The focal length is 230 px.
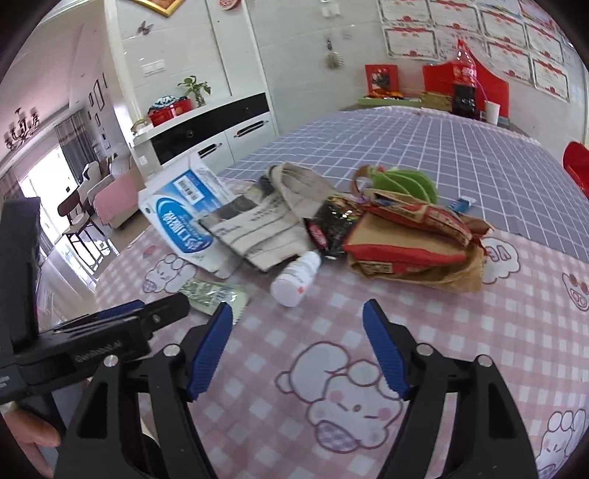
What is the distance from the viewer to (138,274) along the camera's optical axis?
0.245 meters

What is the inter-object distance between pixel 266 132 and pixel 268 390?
5.154 feet

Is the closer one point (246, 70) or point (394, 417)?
point (394, 417)

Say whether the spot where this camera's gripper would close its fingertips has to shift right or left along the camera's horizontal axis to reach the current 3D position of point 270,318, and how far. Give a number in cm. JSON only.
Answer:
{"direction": "left", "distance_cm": 2.1}

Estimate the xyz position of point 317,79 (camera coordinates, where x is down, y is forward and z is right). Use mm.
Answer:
(-1005, 1090, 125)

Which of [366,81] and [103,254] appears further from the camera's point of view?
[103,254]

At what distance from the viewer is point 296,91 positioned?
3.979 feet

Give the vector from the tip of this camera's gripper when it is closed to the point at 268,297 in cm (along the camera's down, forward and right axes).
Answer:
(0.5, 5.5, -2.4)

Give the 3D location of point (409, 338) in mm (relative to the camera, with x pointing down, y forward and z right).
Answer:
(37, 79, 46)

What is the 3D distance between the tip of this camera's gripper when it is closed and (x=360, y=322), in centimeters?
5.2

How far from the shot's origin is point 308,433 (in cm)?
10.0

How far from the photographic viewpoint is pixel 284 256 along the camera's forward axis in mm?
185

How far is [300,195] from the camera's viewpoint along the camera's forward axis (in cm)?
23.8

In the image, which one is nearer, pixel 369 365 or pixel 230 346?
pixel 369 365

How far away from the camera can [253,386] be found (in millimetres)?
129

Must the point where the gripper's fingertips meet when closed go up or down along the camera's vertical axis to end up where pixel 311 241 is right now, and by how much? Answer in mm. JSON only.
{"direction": "up", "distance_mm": 41}

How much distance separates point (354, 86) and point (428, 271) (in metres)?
1.290

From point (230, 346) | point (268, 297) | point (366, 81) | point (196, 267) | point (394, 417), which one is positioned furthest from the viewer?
point (366, 81)

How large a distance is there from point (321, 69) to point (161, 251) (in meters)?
1.339

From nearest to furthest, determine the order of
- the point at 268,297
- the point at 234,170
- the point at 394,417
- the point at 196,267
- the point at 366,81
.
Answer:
the point at 394,417
the point at 268,297
the point at 196,267
the point at 234,170
the point at 366,81

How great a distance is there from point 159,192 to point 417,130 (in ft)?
1.856

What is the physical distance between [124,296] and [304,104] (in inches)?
57.26

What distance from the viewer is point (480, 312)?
0.126 metres

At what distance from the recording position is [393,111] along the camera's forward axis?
63.8cm

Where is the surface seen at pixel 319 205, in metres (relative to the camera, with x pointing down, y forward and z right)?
(-0.044, 0.242, 0.025)

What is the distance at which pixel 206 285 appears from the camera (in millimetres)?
190

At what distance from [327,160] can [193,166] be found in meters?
0.223
